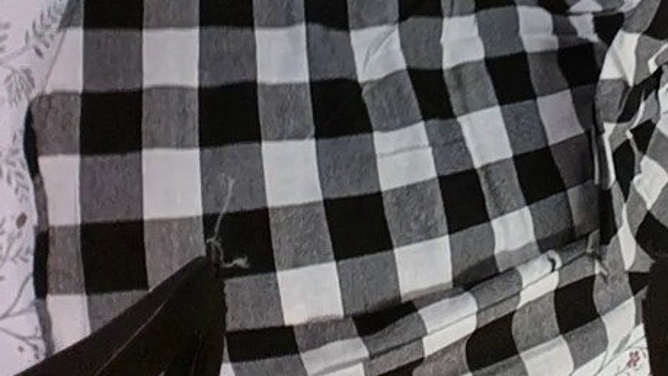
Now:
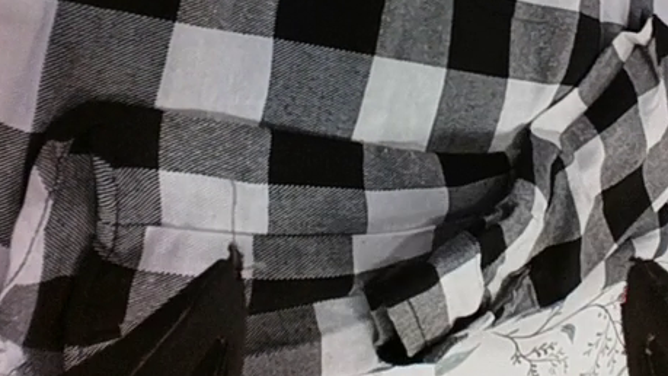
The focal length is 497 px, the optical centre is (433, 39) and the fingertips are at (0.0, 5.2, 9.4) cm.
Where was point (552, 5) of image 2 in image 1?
[412, 182]
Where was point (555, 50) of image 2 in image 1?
[429, 212]
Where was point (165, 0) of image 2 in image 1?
[139, 281]
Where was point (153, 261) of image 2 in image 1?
out of view
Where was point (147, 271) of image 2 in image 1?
out of view
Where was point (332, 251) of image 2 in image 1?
out of view
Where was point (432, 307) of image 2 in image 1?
out of view
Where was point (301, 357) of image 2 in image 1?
out of view
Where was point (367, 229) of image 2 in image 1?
out of view
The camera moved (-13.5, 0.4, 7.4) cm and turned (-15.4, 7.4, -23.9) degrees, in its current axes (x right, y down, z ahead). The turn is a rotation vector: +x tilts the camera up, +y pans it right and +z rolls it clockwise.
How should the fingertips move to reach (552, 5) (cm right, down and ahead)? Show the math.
In image 1: (412, 182)
Lens distortion: small
With the camera's turn undone = (412, 182) rotated by (15.4, -7.4, 23.9) degrees = (322, 16)
Disparity in x = 322 − 552 = -230 px
Pixels from centre = 322 − 433 = -111 px
Depth = (focal length × move right − pixels from centre × move ahead) ÷ disparity = (497 × (-13.5) − (-111) × 7.4) ÷ (-230) = (-6709.5 − (-821.4)) ÷ (-230) = -5888.1 ÷ (-230) = 25.6 cm
Right of the camera = (x − centre x) × depth ÷ focal length = (552 − 433) × 25.6 ÷ 497 = 6.1 cm
Down from the camera = (y − centre y) × depth ÷ focal length = (5 − 39) × 25.6 ÷ 497 = -1.8 cm
From the fingertips = (right, down, depth) − fingertips = (6.1, -1.8, 25.6) − (0.0, 5.2, 9.4) = (6.1, -7.0, 16.2) cm
Would the fingertips close on that exact spot? no
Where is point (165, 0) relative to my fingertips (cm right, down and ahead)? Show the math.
In image 1: (139, 281)
Lens distortion: too large to triangulate
Estimated depth ≈ 13.7 cm
Right of the camera ≈ -8.2 cm
Down from the camera ≈ -1.2 cm
From the fingertips = (right, down, depth) − fingertips = (-8.2, -1.2, 13.7) − (0.0, 5.2, 9.4) = (-8.2, -6.4, 4.3) cm
Would the fingertips close on that exact spot? no
